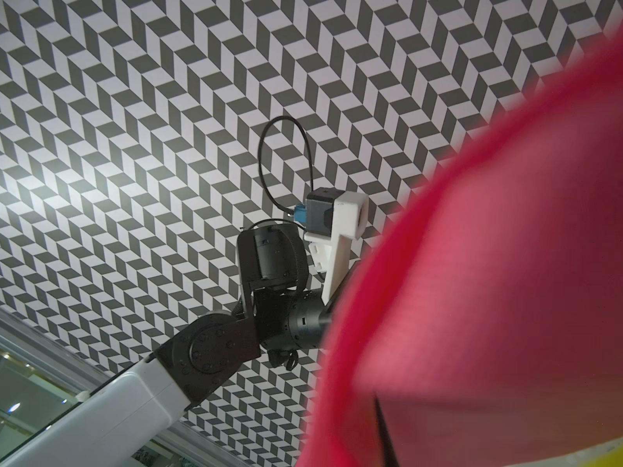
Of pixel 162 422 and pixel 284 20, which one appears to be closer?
pixel 162 422

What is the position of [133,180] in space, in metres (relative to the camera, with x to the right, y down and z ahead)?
(-0.288, -0.080, 0.436)

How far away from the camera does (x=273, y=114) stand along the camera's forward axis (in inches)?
15.03

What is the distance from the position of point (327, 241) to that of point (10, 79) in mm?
522

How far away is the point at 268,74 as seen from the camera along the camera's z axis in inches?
14.35

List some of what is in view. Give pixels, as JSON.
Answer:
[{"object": "raincoat", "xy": [528, 283]}]

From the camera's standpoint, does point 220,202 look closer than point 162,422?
No

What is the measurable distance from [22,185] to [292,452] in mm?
728

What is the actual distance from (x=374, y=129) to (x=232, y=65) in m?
0.213

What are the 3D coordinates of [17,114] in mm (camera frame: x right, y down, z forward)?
(-442, -167, 411)

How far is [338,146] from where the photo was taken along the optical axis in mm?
395

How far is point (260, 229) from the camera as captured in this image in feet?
0.915

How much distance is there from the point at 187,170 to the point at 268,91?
0.562 ft

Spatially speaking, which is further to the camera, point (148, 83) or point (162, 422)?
point (148, 83)

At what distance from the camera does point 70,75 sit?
1.269 ft

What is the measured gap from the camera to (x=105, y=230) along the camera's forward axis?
1.548 ft

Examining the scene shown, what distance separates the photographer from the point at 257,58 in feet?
1.174

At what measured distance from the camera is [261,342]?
277 mm
